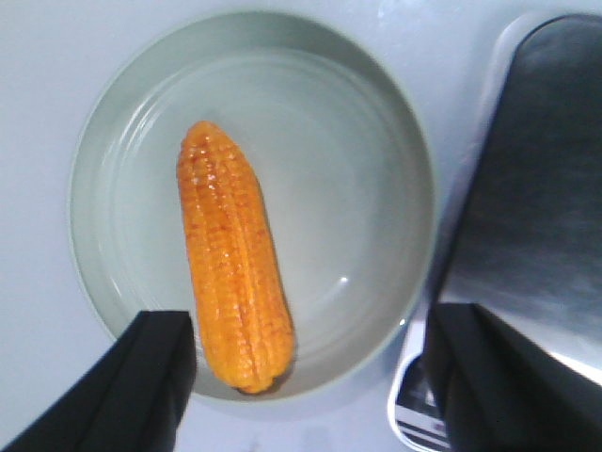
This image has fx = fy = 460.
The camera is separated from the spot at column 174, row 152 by 0.262 m.
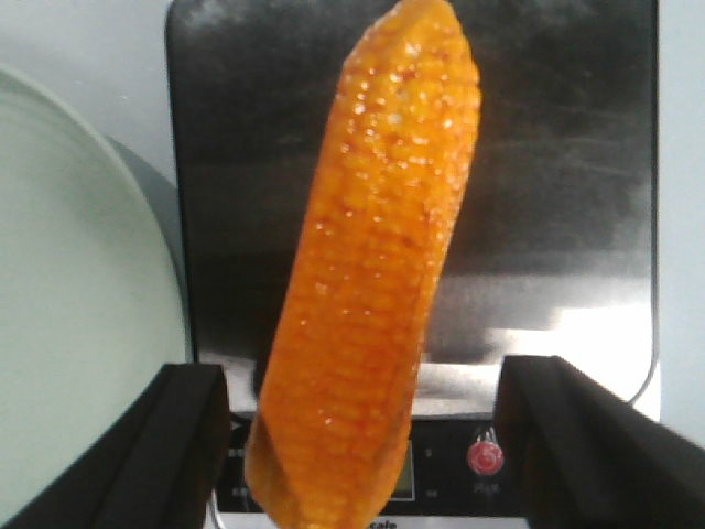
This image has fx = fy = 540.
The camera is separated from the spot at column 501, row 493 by 0.177 m.
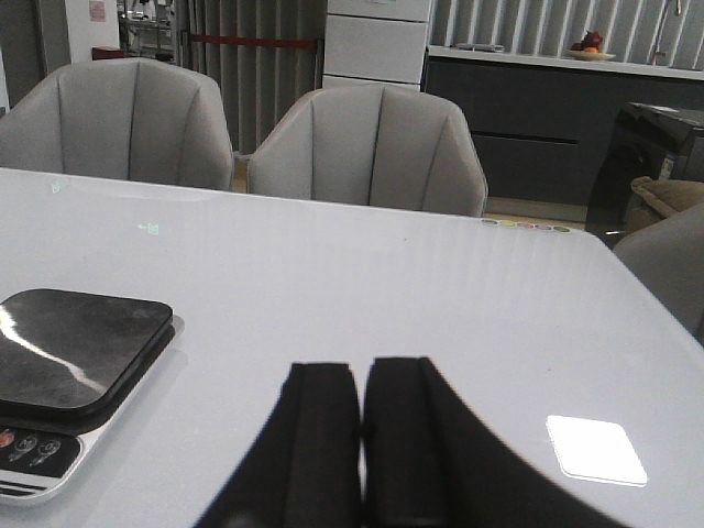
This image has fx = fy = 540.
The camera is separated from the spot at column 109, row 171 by 1.184 m.
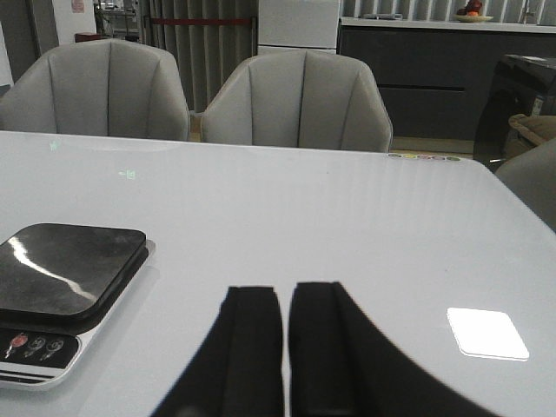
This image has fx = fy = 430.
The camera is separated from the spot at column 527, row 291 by 0.448 m.
